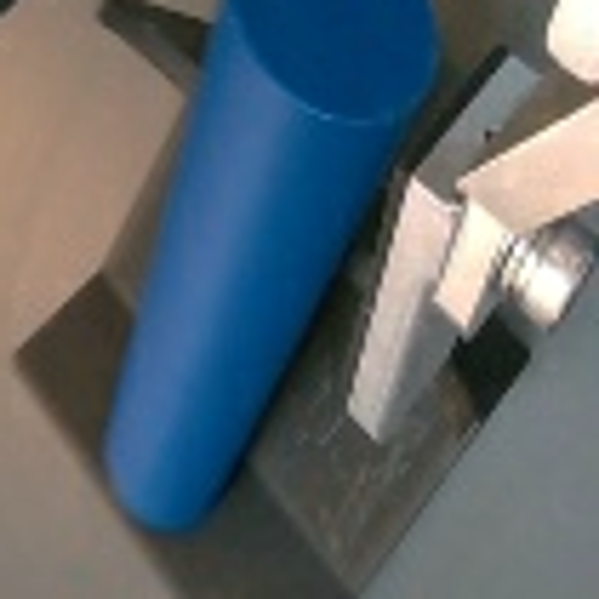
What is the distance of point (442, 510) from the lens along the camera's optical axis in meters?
0.279

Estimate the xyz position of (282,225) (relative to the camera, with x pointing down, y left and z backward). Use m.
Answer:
(-0.011, 0.004, -0.175)

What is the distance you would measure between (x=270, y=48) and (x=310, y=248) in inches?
1.37

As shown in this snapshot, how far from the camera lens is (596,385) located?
0.262 metres

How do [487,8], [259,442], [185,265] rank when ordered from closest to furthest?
[185,265] → [487,8] → [259,442]

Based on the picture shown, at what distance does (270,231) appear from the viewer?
0.176 m

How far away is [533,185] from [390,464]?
0.176 m

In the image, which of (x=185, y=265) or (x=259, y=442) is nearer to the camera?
(x=185, y=265)

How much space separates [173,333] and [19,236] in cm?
14.1

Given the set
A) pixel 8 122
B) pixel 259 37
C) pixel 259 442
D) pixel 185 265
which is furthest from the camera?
pixel 8 122

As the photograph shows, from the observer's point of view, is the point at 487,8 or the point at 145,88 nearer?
the point at 487,8

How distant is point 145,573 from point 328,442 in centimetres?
8.4

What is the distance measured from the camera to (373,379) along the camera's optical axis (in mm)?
135

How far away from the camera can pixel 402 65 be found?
0.543 feet

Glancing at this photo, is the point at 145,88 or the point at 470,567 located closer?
the point at 470,567

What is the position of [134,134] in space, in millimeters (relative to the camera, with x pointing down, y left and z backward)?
(-43, 57, -306)

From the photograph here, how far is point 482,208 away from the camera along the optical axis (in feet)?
0.360

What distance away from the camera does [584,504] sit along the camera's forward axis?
0.265 metres

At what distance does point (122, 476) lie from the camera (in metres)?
0.262

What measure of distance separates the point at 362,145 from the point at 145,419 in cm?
10.3

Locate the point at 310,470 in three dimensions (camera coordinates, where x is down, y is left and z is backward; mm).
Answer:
(41, -3, -285)

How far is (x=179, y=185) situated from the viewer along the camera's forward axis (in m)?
0.191

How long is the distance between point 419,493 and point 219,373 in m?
0.088
